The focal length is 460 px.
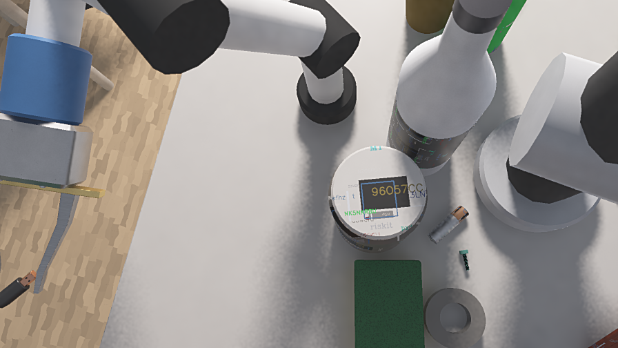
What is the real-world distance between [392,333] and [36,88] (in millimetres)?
399

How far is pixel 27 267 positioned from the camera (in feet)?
3.953

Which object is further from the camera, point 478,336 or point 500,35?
point 500,35

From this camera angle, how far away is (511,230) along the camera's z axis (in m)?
0.519

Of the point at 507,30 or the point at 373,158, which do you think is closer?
the point at 373,158

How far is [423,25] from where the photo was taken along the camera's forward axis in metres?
0.561

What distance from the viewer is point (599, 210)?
20.24 inches

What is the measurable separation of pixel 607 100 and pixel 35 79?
0.422 meters

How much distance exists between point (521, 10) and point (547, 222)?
0.889ft

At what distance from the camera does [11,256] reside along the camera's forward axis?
1.216m

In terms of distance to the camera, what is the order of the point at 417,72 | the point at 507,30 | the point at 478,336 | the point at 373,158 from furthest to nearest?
the point at 507,30, the point at 478,336, the point at 373,158, the point at 417,72

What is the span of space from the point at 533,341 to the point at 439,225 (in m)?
0.154

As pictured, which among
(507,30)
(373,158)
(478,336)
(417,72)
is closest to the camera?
(417,72)

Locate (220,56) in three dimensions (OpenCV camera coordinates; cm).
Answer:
(-11.6, -15.3, 60.5)

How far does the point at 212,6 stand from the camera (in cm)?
25.3

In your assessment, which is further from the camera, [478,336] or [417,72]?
[478,336]

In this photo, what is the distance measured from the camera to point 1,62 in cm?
135.4

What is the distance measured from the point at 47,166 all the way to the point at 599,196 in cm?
45.4

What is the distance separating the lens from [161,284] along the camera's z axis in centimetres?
54.6

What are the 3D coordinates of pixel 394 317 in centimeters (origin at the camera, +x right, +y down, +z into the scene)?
(8.9, 15.0, 48.1)

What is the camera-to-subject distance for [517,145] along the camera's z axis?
401mm

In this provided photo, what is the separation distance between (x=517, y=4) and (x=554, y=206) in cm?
21.1

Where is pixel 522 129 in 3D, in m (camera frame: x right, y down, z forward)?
(0.188, -0.039, 0.407)
